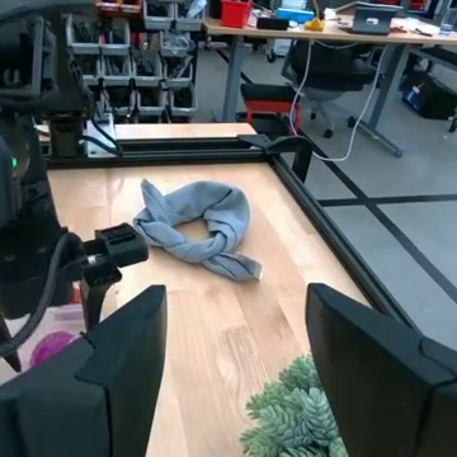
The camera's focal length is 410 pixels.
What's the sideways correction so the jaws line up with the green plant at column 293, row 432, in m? Should be 0.047 metres to the right.
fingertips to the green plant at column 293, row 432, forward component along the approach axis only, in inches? Around 3.5 inches to go.
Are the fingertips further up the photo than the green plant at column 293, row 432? Yes.
